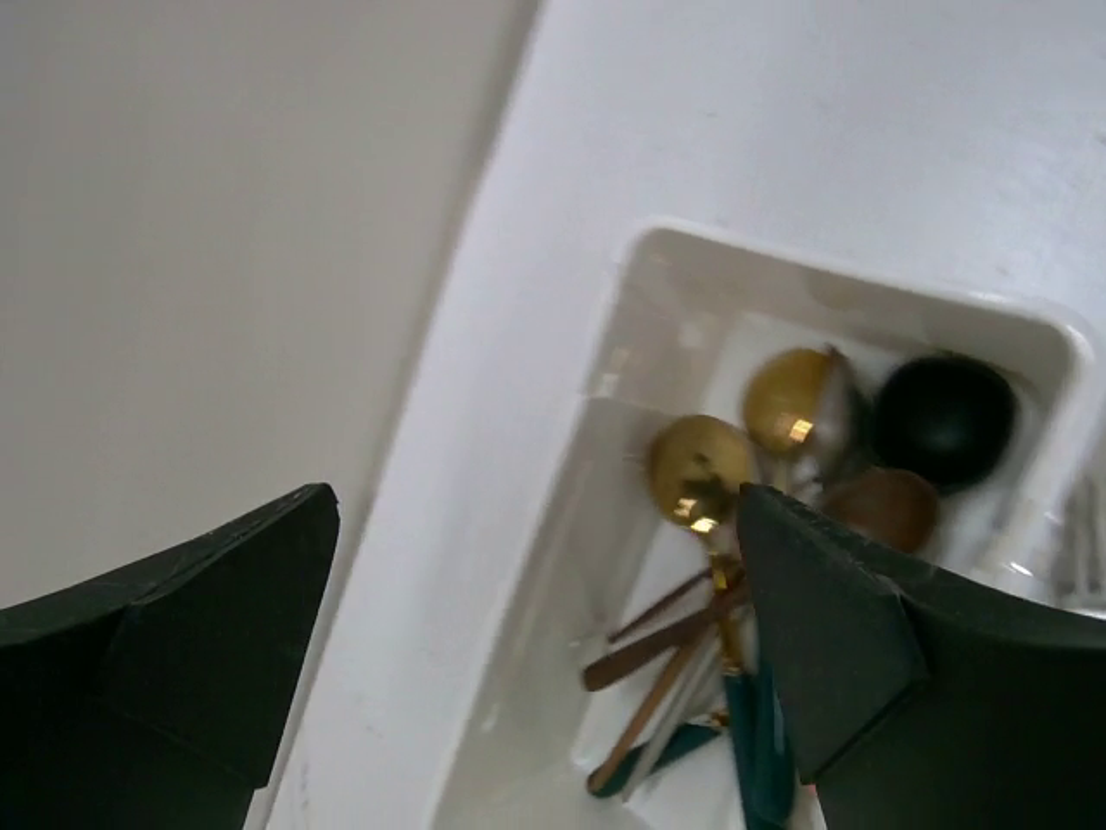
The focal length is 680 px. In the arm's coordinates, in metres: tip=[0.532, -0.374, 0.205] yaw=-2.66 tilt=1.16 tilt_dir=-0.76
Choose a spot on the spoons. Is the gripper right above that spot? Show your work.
Spoons: at (699, 471)
Spot straight below the gripper: (788, 513)
Gap right in the picture ~ -0.012 m
Gap up in the picture ~ 0.014 m
Picture right, in the arm's axes = (cos(yaw), sin(yaw)) = (cos(-2.66), sin(-2.66)) = (-0.886, -0.463)
Picture up, in the arm's axes = (-sin(yaw), cos(yaw)) = (0.463, -0.886)
Move = gap right * picture right + gap up * picture up = -0.012 * (-0.886, -0.463) + 0.014 * (0.463, -0.886) = (0.017, -0.007) m
Goal = tip + move = (0.532, -0.374) + (0.017, -0.007) = (0.549, -0.381) m
Length of the move = sqrt(0.017**2 + (-0.007)**2) = 0.018 m
Lined up (within 0.02 m)? 0.018 < 0.02, so yes
